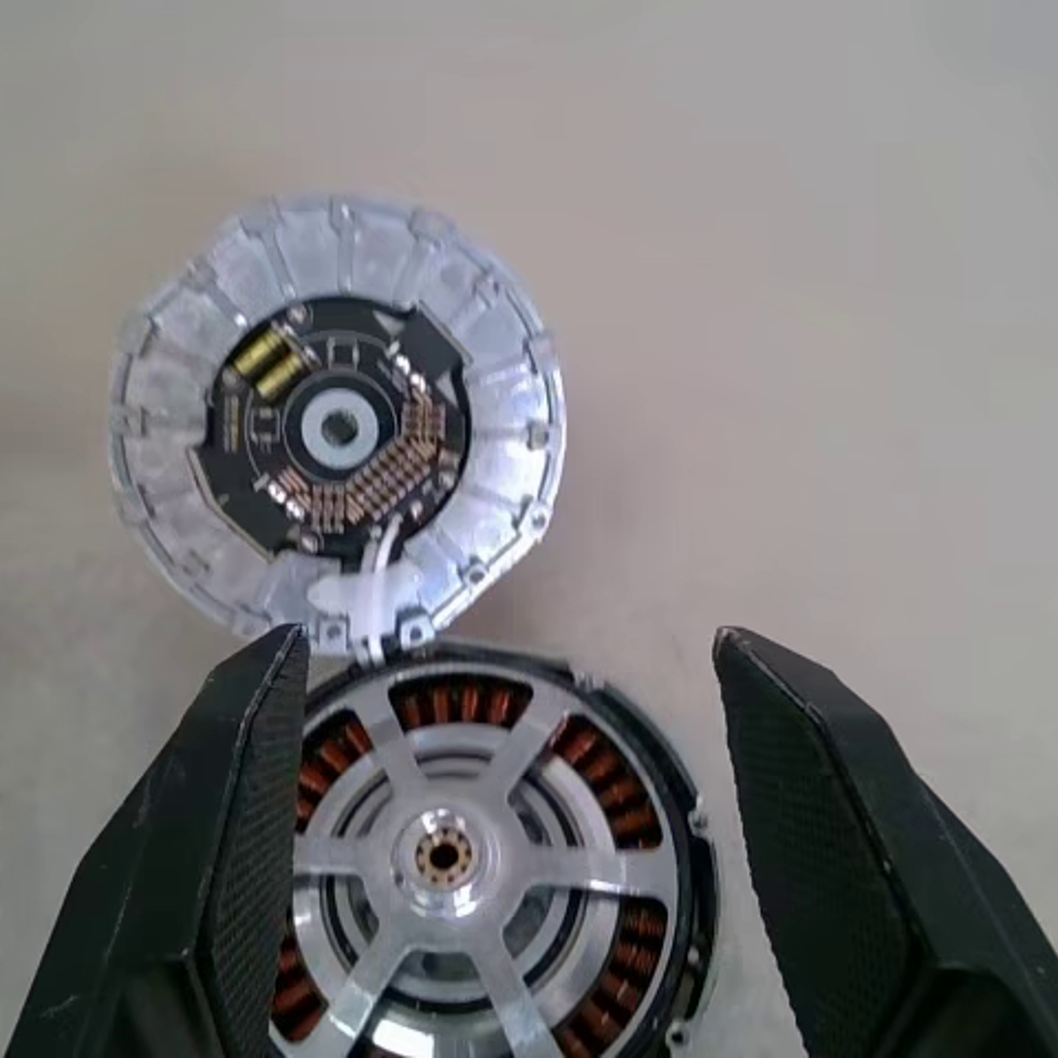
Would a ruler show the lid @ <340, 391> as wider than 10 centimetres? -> no
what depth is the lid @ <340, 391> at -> 16.2 centimetres
